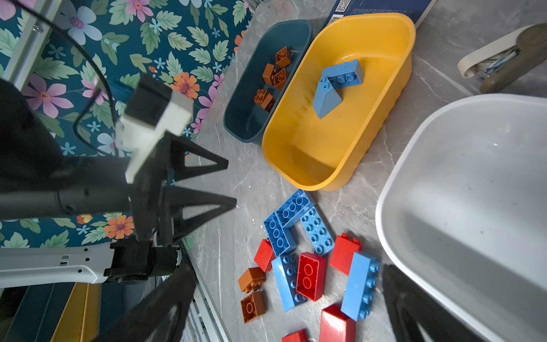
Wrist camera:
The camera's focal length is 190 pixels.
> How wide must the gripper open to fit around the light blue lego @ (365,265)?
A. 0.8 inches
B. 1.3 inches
B. 1.3 inches
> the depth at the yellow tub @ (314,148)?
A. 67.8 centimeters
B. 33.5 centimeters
B. 33.5 centimeters
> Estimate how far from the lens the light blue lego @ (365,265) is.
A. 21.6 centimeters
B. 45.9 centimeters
A. 21.6 centimeters
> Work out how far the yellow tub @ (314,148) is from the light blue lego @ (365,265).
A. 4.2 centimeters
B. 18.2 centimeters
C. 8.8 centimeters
B. 18.2 centimeters
